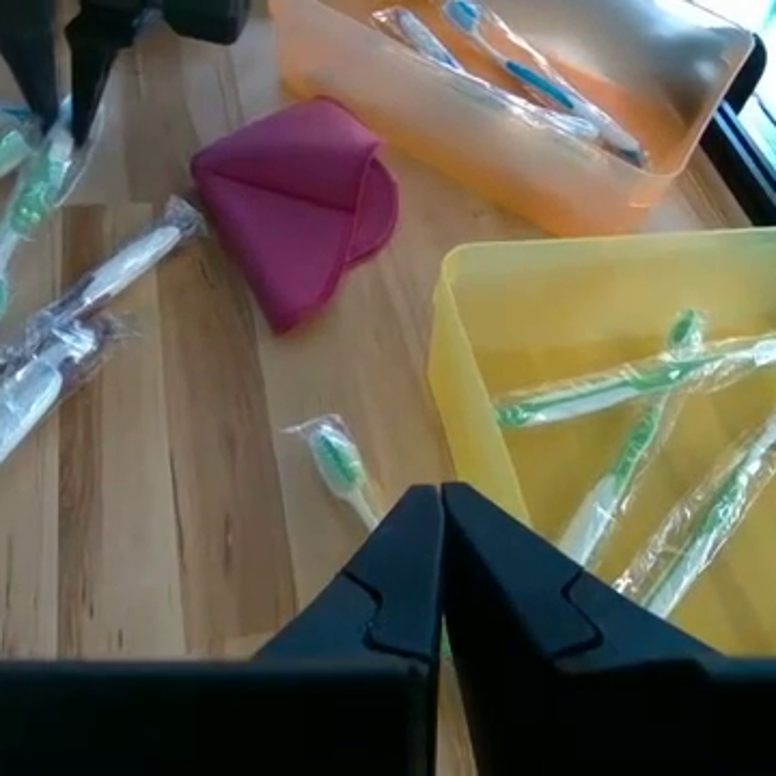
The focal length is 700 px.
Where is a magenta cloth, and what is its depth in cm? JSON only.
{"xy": [294, 179], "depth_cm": 36.6}
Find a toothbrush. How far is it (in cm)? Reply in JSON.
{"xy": [544, 89], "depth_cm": 45.7}
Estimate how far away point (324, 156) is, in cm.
36.4
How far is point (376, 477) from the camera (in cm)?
30.3
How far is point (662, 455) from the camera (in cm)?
32.8
